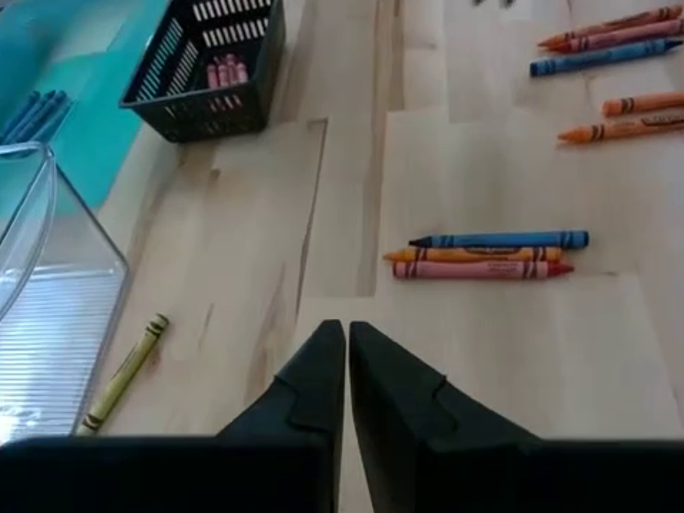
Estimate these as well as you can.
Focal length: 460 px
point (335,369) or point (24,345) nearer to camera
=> Point (335,369)
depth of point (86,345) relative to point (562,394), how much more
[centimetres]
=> About 6.3 cm
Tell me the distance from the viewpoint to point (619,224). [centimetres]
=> About 25.8 cm
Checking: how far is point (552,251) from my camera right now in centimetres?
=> About 24.9 cm
